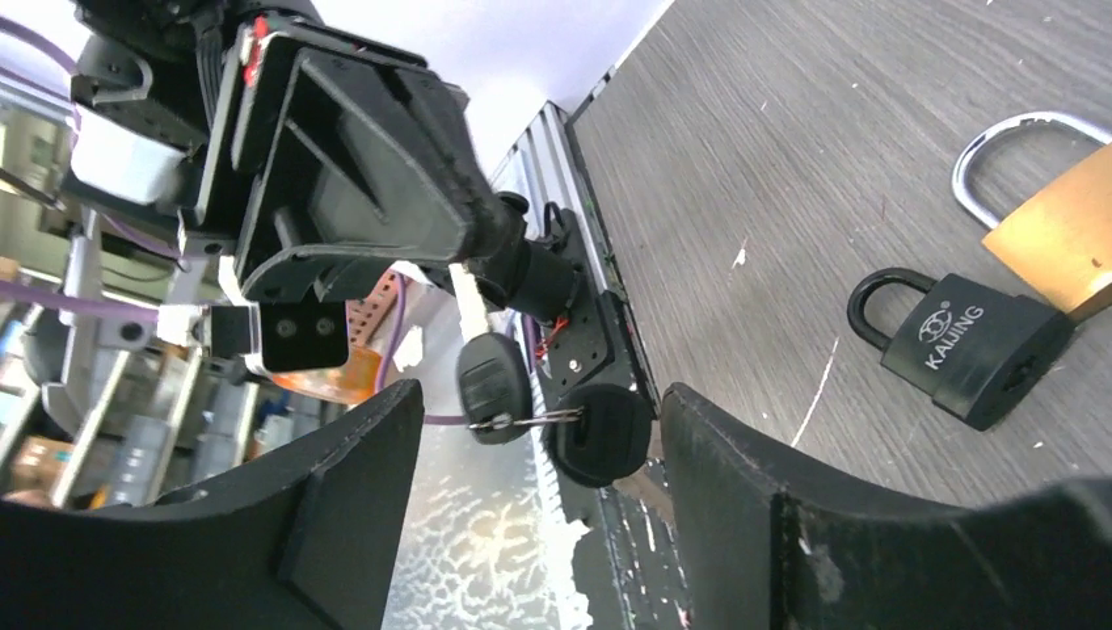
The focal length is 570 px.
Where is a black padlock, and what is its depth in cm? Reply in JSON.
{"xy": [978, 341], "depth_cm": 23.3}
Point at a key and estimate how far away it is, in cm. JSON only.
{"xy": [492, 377], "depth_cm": 14.4}
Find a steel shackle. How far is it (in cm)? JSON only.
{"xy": [1036, 118], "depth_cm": 26.3}
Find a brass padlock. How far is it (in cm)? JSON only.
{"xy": [1052, 239], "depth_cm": 23.4}
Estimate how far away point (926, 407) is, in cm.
26.7
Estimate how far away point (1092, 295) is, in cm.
21.9
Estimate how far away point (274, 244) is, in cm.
20.5
